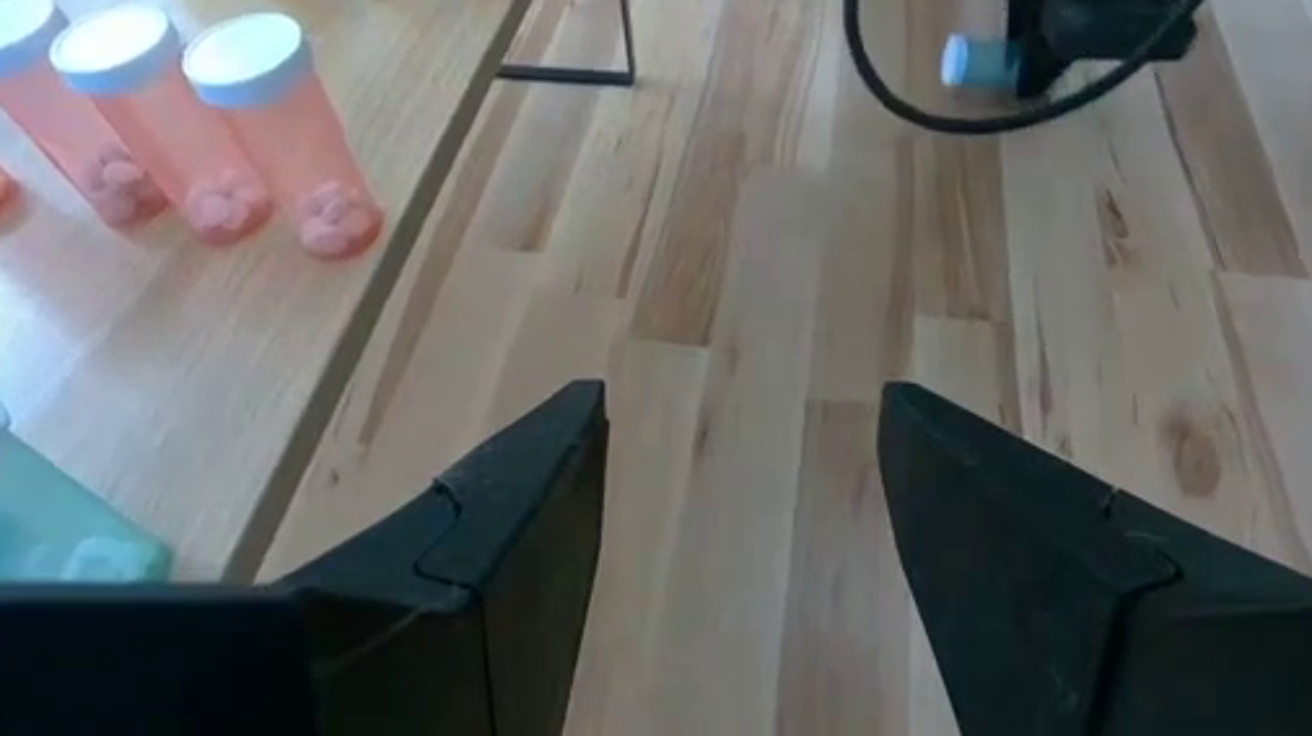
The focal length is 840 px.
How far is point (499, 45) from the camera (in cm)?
29.2
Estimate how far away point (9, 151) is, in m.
0.263
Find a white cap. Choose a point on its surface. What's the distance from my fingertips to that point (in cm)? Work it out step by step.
Where the fingertips would meet: at (760, 423), depth ~ 11.0 cm
White cap: at (247, 60), depth ~ 18.3 cm
Ahead = object depth - fingertip depth = 18.3 - 11.0 = 7.3 cm
Right of the fingertips ~ -10.5 cm
Down from the fingertips ~ -6.6 cm
Total distance = sqrt(ahead**2 + right**2 + down**2) = sqrt(7.3**2 + (-10.5)**2 + (-6.6)**2) = 14.4 cm
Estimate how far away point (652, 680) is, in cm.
29.2
